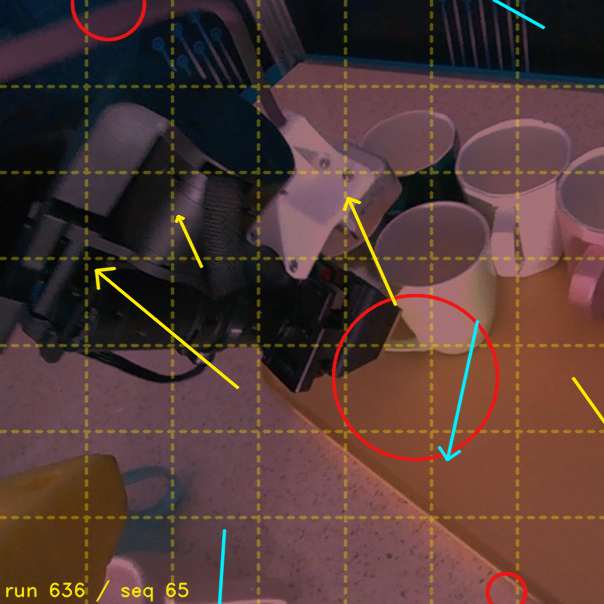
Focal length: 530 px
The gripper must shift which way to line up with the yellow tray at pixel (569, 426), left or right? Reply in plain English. Relative to my fingers, the yellow tray at pixel (569, 426) is on my right.
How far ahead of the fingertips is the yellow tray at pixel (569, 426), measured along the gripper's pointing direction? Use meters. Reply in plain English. Along the tool axis, the yellow tray at pixel (569, 426) sits beyond the tool tip by 0.216 metres.
